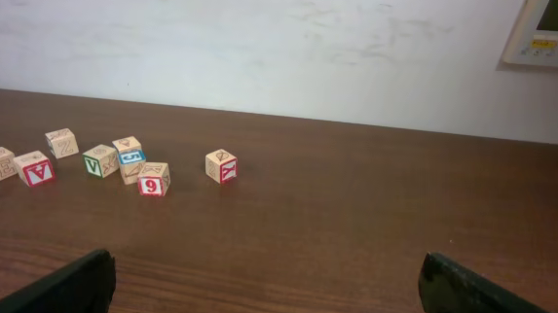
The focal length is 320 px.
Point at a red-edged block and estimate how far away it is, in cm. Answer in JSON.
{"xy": [36, 171], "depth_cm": 38.8}
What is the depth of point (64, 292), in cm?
7.2
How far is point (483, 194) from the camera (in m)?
0.44
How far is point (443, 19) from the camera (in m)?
0.52
